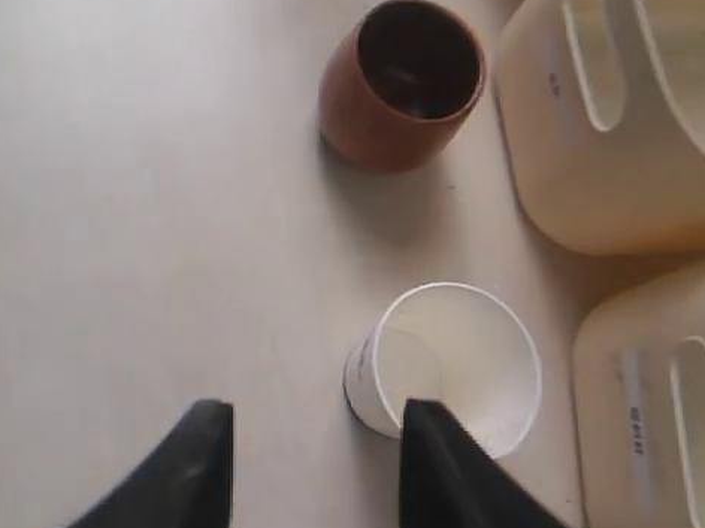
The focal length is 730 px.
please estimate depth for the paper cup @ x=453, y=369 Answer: Around 36.7 centimeters.
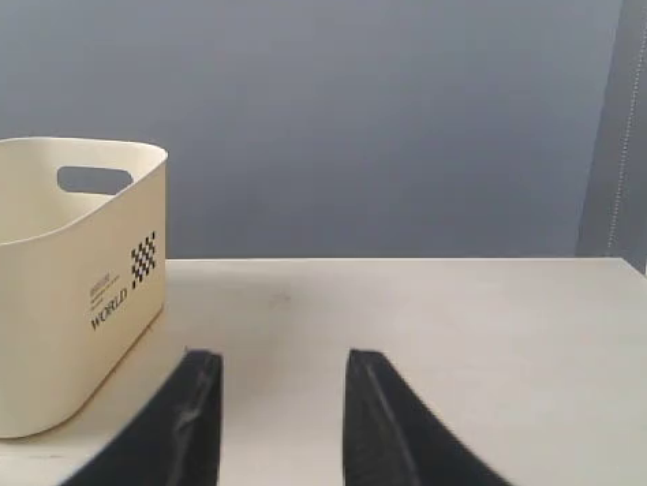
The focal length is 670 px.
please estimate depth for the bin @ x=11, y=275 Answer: Around 38.6 centimeters.
